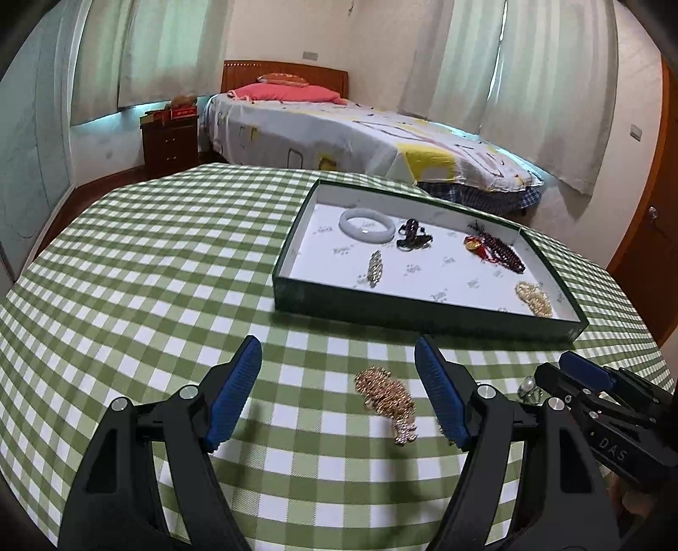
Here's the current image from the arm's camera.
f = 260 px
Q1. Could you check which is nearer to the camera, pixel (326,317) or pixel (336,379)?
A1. Pixel (336,379).

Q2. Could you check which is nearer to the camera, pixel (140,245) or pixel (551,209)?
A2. Pixel (140,245).

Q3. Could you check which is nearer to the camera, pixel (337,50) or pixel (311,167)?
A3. Pixel (311,167).

